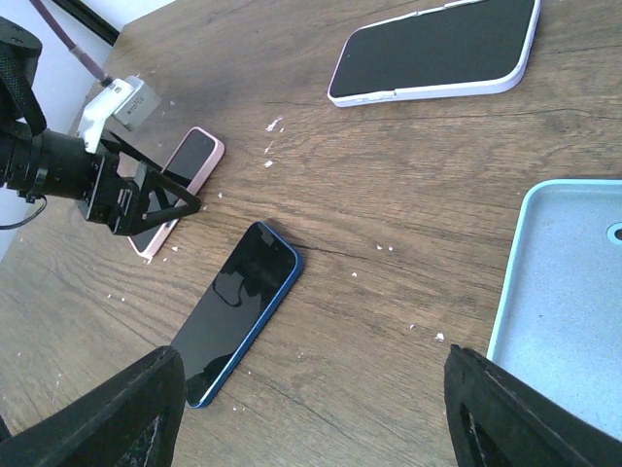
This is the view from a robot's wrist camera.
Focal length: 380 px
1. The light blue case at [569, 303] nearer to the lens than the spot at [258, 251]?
yes
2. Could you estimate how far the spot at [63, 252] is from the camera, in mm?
561 mm
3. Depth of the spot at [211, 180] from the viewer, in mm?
402 mm
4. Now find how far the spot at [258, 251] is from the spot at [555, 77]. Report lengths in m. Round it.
0.23 m
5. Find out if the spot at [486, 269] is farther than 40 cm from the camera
no
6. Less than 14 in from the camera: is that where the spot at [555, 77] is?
yes
